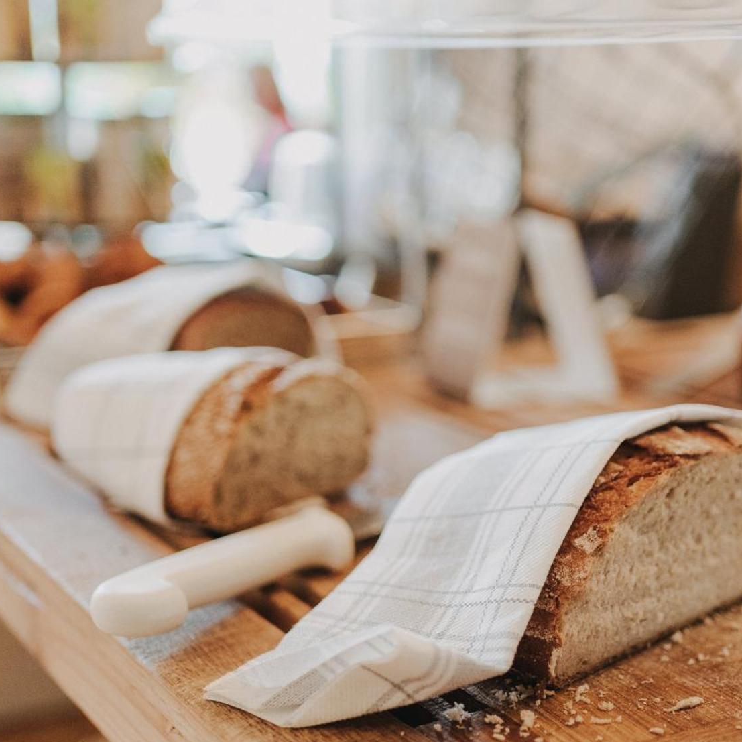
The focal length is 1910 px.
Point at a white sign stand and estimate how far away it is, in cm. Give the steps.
Location: (489, 306)
Endpoints: (477, 226), (553, 401)
Size in pixels = √((553 - 477)² + (401 - 226)²) = 191 px
Real size ≈ 14.6 cm
Depth = focal length × real size / size in pixels = 1910 × 14.6 / 191 = 146.0 cm
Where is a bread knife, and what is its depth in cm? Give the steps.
Location: (233, 566)
Endpoints: (91, 617), (386, 510)
Size in pixels = √((386 - 91)² + (617 - 510)²) = 314 px
Real size ≈ 16.1 cm
Depth = focal length × real size / size in pixels = 1910 × 16.1 / 314 = 97.9 cm
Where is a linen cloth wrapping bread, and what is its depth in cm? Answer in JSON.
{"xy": [480, 565], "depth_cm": 92.4}
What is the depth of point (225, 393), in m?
1.111
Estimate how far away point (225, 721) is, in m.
0.859
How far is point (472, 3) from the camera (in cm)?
103.4
